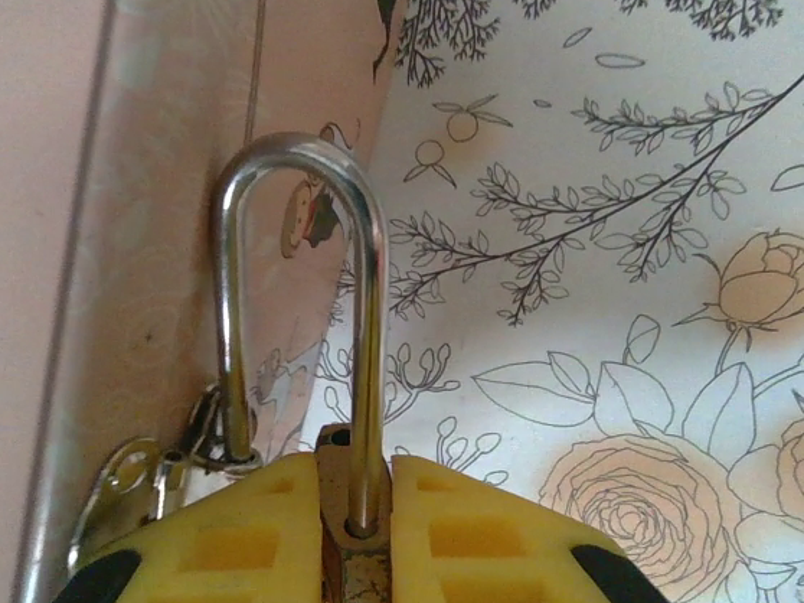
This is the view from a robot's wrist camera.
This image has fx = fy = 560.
How far left/right must the TCP travel to sit in line with the padlock @ (336, 491) (cm)? Answer: Around 0.3cm left.
Is the silvery shackle @ (372, 287) inside 7cm of the manipulator's finger tips? (yes/no) Answer: yes
In this picture, how far from the camera is the padlock @ (336, 491) (cm)? Answer: Close to 8.2cm.
